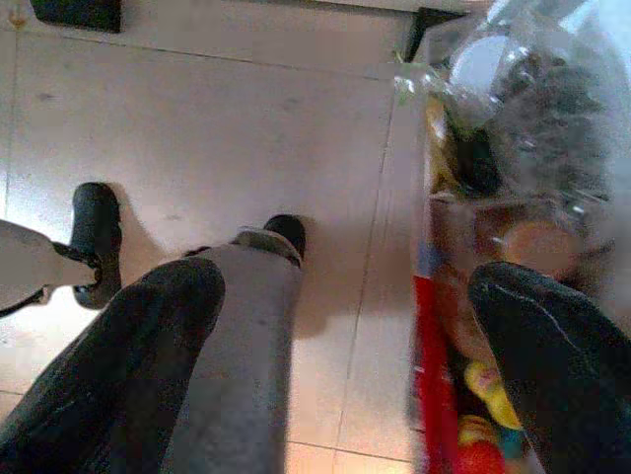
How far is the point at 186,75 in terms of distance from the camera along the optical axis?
59.6 cm

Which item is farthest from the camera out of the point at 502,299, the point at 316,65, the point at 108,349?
the point at 316,65

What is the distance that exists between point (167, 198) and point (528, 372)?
62.5cm

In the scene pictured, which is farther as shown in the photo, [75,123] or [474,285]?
[75,123]

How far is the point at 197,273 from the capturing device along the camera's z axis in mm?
91

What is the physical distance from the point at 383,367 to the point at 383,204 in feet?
0.898

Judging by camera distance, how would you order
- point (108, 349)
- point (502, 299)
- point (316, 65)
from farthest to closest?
point (316, 65) → point (502, 299) → point (108, 349)

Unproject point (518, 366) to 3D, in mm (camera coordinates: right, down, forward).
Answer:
(42, 28, 83)

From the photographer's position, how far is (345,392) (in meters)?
0.678

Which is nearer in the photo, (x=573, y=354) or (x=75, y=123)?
(x=573, y=354)

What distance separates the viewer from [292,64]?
1.935ft

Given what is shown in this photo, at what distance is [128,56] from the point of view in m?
0.593

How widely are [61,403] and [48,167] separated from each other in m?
0.701

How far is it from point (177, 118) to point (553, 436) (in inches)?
24.82

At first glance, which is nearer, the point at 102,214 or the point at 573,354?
the point at 573,354

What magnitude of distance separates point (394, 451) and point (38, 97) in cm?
83.1

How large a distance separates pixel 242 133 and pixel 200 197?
0.120 metres

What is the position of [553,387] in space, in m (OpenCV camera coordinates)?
(0.043, 0.028, 0.072)

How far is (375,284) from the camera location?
647 mm

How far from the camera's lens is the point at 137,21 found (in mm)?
583

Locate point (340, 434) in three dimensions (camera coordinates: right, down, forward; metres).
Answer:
(0.043, 0.354, 0.696)

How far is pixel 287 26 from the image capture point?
0.580 meters

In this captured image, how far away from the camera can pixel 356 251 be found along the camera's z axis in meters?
0.641
